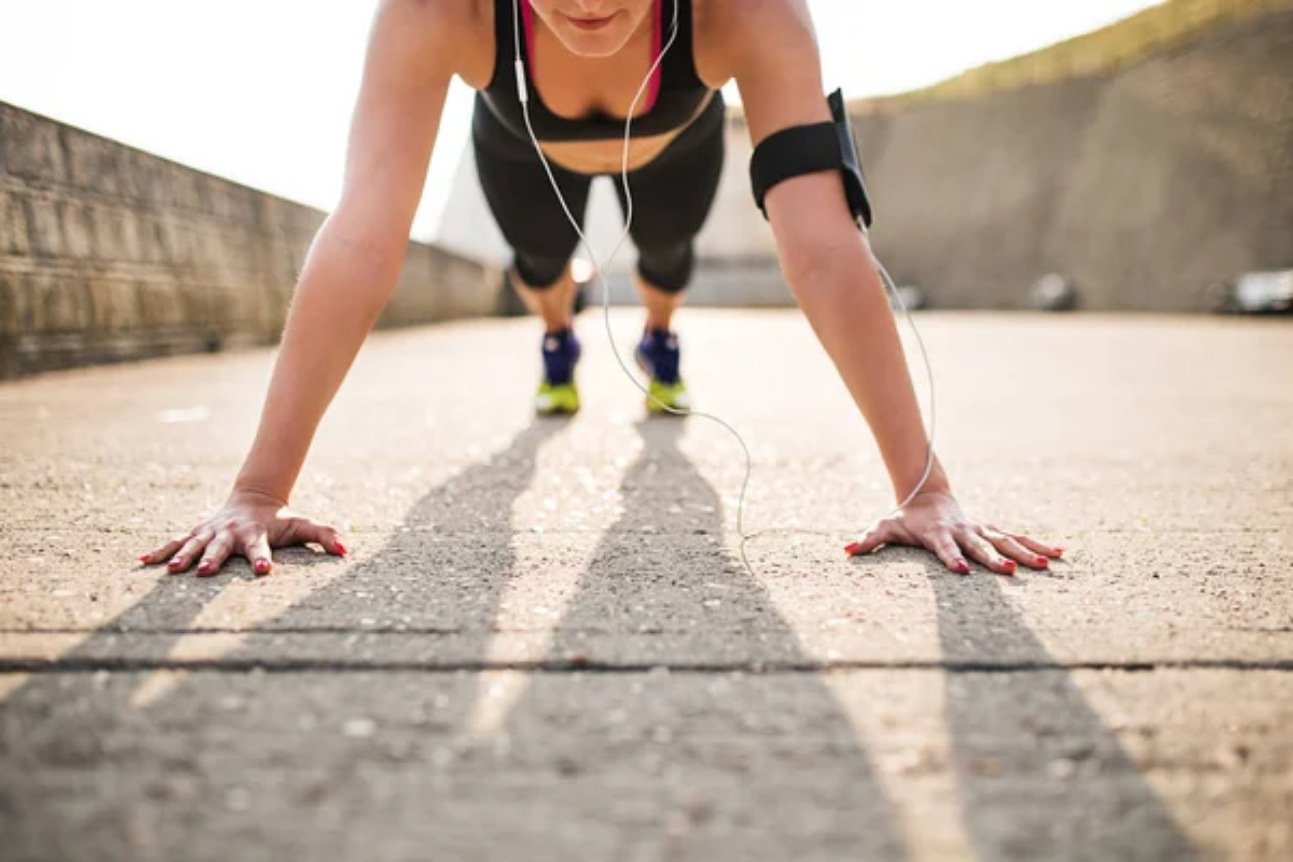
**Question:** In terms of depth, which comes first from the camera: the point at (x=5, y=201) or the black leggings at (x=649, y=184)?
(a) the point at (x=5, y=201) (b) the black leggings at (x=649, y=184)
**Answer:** b

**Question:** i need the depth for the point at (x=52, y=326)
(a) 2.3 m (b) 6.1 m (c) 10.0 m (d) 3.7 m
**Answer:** a

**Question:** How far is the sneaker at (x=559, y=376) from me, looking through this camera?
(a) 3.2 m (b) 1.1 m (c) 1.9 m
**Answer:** c

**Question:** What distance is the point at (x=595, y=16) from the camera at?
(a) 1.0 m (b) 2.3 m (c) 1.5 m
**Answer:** a

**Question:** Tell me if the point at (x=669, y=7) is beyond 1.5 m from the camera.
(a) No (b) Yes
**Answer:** a

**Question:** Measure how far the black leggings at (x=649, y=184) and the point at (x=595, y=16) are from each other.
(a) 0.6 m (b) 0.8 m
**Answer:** a

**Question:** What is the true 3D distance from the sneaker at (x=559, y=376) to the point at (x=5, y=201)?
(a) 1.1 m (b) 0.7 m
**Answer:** a

